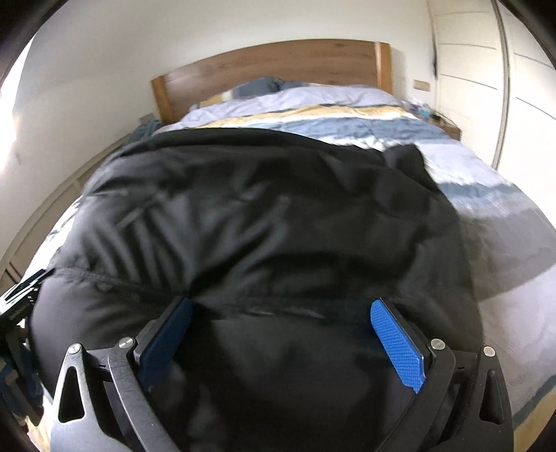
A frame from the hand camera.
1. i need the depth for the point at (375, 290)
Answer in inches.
4.6 inches
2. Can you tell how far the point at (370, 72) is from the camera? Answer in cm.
112.5 centimetres
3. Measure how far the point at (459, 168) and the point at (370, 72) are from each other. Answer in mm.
1254 millimetres
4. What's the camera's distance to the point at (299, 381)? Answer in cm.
8.4 centimetres
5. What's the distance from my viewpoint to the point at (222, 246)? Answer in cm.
12.0 centimetres
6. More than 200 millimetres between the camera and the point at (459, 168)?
yes
